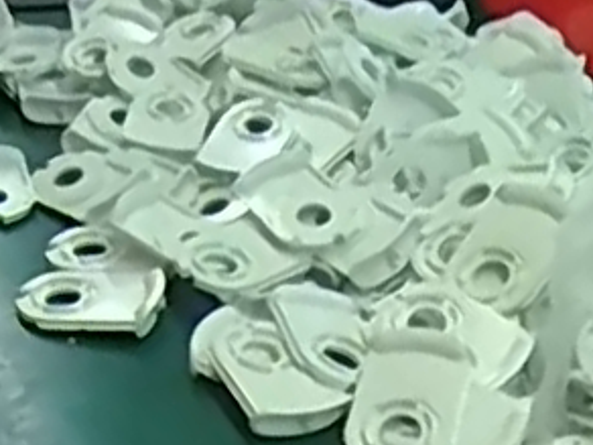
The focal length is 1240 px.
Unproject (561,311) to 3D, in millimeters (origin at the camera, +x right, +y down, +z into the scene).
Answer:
(140, 48, 670)

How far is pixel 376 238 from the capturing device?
0.77 m

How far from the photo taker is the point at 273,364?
0.68 m

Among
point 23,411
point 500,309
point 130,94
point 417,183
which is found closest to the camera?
point 23,411

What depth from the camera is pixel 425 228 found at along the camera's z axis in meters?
0.76

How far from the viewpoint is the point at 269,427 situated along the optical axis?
636 mm

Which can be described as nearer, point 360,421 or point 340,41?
point 360,421

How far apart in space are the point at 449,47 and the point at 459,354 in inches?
17.97

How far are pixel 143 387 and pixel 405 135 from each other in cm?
29.1

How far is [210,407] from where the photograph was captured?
0.66 meters

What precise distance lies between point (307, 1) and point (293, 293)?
0.40 metres

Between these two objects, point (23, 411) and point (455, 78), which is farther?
point (455, 78)

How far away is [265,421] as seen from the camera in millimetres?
636

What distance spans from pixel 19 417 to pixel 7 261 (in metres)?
0.18

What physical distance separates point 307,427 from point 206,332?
87mm

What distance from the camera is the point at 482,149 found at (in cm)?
84.5

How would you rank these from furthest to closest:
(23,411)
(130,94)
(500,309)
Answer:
(130,94) → (500,309) → (23,411)

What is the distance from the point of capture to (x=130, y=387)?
67.5 cm

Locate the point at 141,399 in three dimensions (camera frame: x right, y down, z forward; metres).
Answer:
(-0.084, 0.096, 0.667)

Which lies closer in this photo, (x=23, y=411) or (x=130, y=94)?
(x=23, y=411)

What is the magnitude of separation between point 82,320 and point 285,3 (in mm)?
427

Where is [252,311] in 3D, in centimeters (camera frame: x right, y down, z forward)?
(-2.5, 5.1, 71.0)

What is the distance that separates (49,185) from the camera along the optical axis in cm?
85.0
